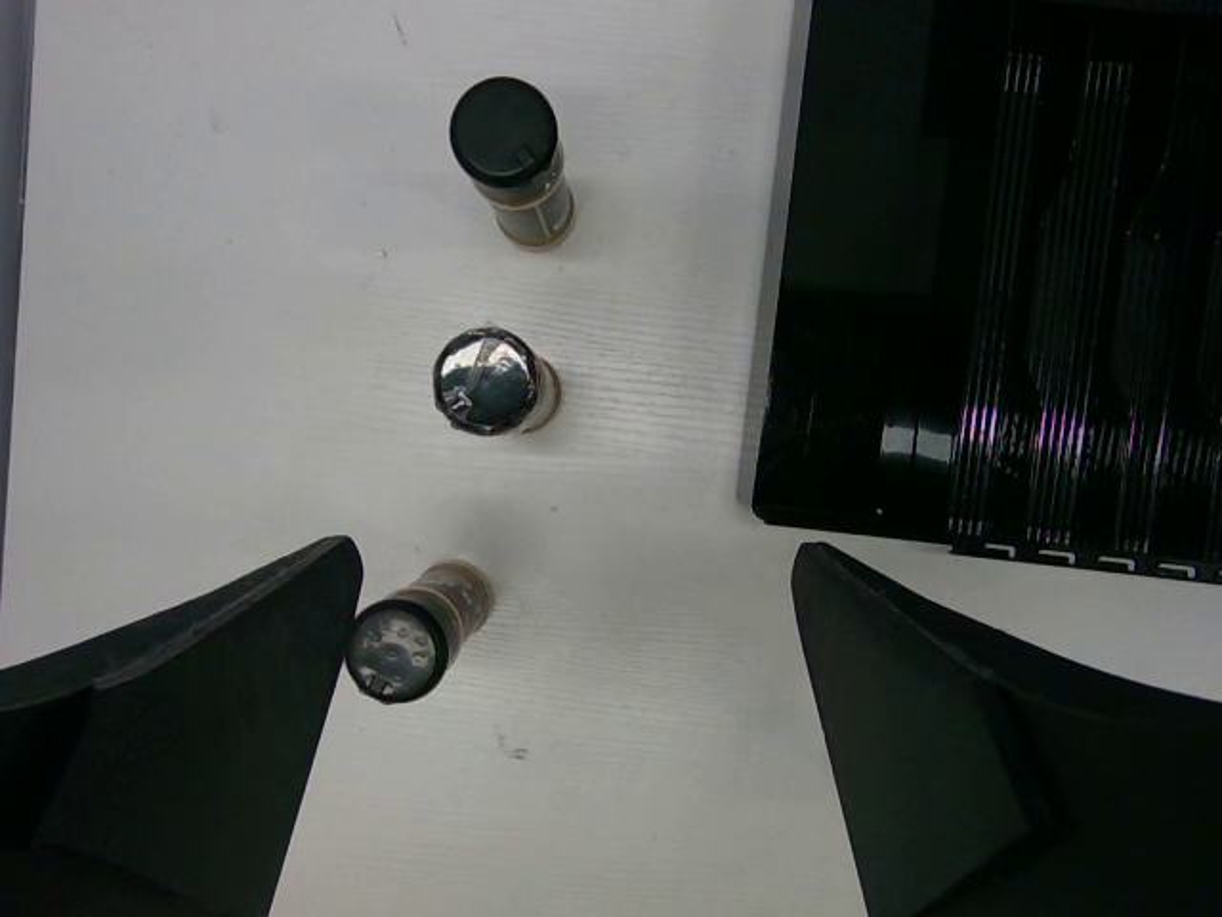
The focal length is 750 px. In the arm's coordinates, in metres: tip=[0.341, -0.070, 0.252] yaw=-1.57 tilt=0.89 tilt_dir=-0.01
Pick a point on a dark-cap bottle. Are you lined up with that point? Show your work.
Dark-cap bottle: pixel (403, 644)
Going straight down, the gripper lands at: (590, 508)
Offset right in the picture ≈ -0.070 m
Offset up in the picture ≈ -0.049 m
Picture right, in the arm's axes = (cos(yaw), sin(yaw)) = (cos(-1.57), sin(-1.57)) = (0.001, -1.000)
Picture up, in the arm's axes = (-sin(yaw), cos(yaw)) = (1.000, 0.001)
Move = offset right × picture right + offset up × picture up = -0.070 × (0.001, -1.000) + (-0.049) × (1.000, 0.001) = (-0.049, 0.070) m
Target = tip + move = (0.341, -0.070) + (-0.049, 0.070) = (0.292, 0.000) m
Distance to move = √((-0.049)² + 0.070²) = 0.085 m
Lined up (within 0.02 m)? 0.085 ≥ 0.02, so no
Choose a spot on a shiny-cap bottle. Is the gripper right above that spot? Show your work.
Shiny-cap bottle: pixel (493, 379)
Going straight down, the gripper lands at: (590, 508)
Offset right in the picture ≈ -0.035 m
Offset up in the picture ≈ 0.052 m
Picture right, in the arm's axes = (cos(yaw), sin(yaw)) = (cos(-1.57), sin(-1.57)) = (0.001, -1.000)
Picture up, in the arm's axes = (-sin(yaw), cos(yaw)) = (1.000, 0.001)
Move = offset right × picture right + offset up × picture up = -0.035 × (0.001, -1.000) + 0.052 × (1.000, 0.001) = (0.052, 0.035) m
Target = tip + move = (0.341, -0.070) + (0.052, 0.035) = (0.393, -0.035) m
Distance to move = √(0.052² + 0.035²) = 0.063 m
Lined up (within 0.02 m)? 0.063 ≥ 0.02, so no
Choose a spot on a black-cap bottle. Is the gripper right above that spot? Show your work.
Black-cap bottle: pixel (506, 140)
Going straight down, the gripper lands at: (590, 508)
Offset right in the picture ≈ -0.030 m
Offset up in the picture ≈ 0.141 m
Picture right, in the arm's axes = (cos(yaw), sin(yaw)) = (cos(-1.57), sin(-1.57)) = (0.001, -1.000)
Picture up, in the arm's axes = (-sin(yaw), cos(yaw)) = (1.000, 0.001)
Move = offset right × picture right + offset up × picture up = -0.030 × (0.001, -1.000) + 0.141 × (1.000, 0.001) = (0.141, 0.030) m
Target = tip + move = (0.341, -0.070) + (0.141, 0.030) = (0.482, -0.040) m
Distance to move = √(0.141² + 0.030²) = 0.144 m
Lined up (within 0.02 m)? 0.144 ≥ 0.02, so no
